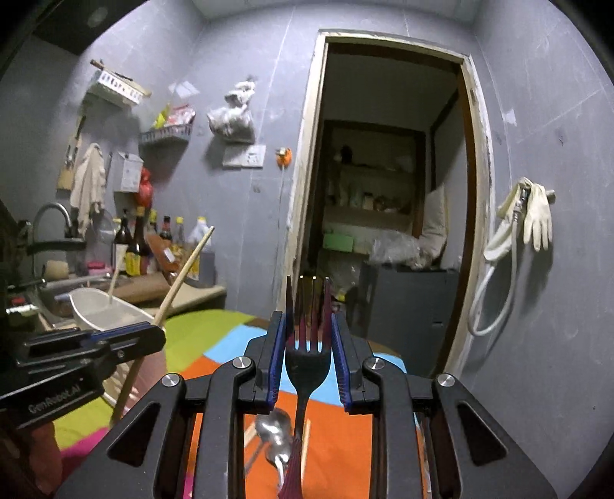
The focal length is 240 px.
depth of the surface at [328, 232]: 2015 millimetres
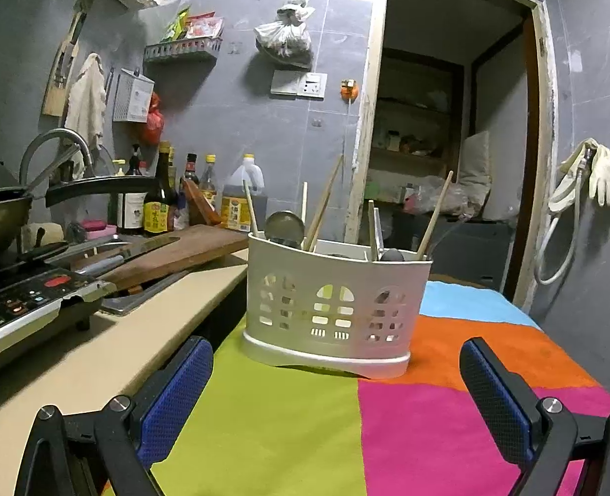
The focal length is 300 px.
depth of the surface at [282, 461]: 168 millimetres
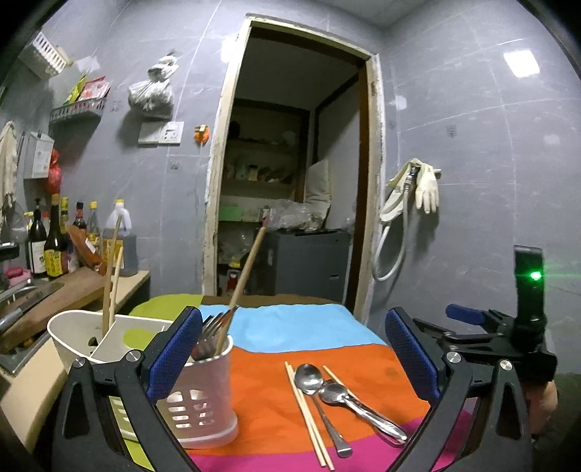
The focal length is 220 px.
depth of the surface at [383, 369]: 302 millimetres
